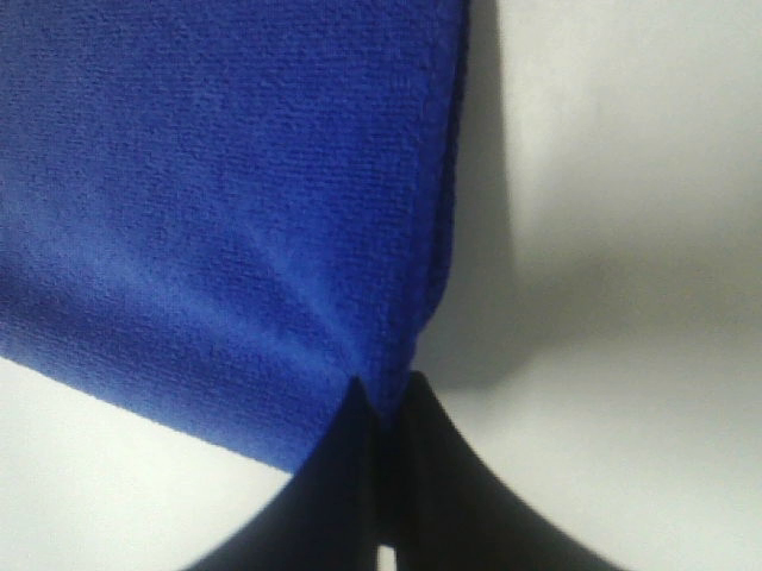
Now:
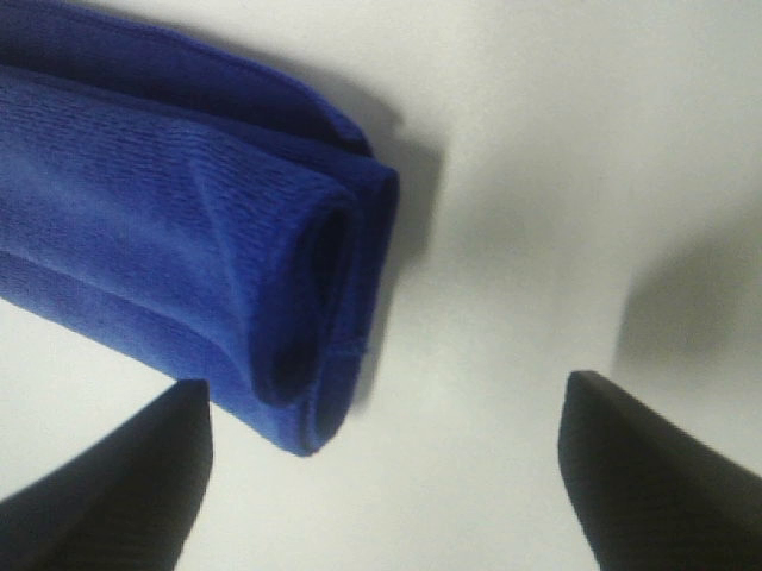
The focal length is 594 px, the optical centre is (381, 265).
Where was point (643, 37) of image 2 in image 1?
out of view
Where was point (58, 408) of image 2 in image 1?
[16, 379]
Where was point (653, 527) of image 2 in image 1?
on the gripper
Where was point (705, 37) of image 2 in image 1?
out of view
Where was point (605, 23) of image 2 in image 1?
out of view
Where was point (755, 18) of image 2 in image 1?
out of view
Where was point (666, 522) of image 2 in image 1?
on the gripper
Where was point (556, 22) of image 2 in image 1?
out of view
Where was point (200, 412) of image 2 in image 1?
on the gripper
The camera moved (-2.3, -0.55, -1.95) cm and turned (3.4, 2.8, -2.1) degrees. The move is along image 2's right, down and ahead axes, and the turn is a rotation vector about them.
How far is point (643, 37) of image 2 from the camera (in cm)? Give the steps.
Same point in image 1: out of view, so can't triangulate
Depth ≈ 11.6 cm
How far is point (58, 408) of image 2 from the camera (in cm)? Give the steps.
Same point in image 1: (16, 379)
Lens distortion: small
With the camera's turn undone = (16, 379) rotated by (-3.4, -2.8, 2.1) degrees = (-35, 406)
Disparity in x = -35 - 58 = -93 px
Pixels from centre = -35 - 381 = -416 px
Depth = (focal length * move right - pixels from centre * move ahead) / disparity = (594 * (-2.3) - (-416) * (-1.95)) / (-93) = (-1366.2 - 811.2) / (-93) = -2177.4 / (-93) = 23.4 cm
